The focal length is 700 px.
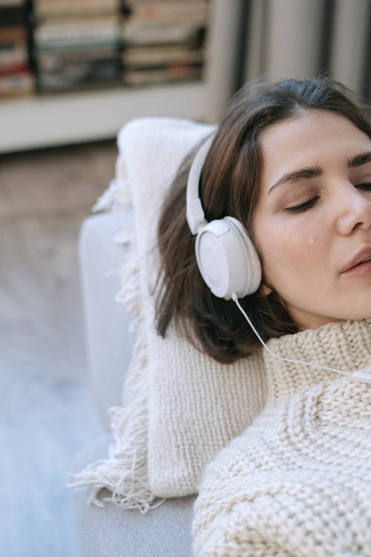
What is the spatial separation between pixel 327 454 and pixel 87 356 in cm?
114

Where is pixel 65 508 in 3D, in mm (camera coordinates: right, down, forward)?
(-261, 501, 1530)

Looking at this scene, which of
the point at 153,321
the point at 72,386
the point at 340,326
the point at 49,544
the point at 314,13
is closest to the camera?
the point at 340,326

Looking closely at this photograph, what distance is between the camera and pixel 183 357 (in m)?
1.16

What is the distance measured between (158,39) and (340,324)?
2209 mm

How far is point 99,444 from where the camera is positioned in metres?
1.17

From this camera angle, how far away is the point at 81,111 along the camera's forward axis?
299 cm

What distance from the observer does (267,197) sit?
1.04m

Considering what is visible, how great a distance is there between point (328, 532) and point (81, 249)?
0.96 metres

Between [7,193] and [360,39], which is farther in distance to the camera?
[7,193]

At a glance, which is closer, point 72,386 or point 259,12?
point 72,386

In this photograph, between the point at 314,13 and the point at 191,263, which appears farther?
the point at 314,13

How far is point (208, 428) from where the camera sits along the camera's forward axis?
109cm

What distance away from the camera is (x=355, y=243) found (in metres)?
0.96

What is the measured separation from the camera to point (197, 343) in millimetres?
1163

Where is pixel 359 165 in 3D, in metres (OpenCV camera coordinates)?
(0.25, -0.16, 1.03)

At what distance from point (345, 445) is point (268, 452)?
0.32 feet

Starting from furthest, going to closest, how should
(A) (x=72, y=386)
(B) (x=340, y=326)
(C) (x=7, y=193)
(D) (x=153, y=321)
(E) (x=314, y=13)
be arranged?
(C) (x=7, y=193) > (E) (x=314, y=13) > (A) (x=72, y=386) > (D) (x=153, y=321) > (B) (x=340, y=326)

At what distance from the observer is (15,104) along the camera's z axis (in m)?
2.89

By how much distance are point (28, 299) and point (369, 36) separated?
136 centimetres

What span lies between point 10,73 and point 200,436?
2148 mm

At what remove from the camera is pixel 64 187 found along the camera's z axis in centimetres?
280

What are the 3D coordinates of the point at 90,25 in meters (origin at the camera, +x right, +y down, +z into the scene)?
(-0.38, -1.01, 2.80)
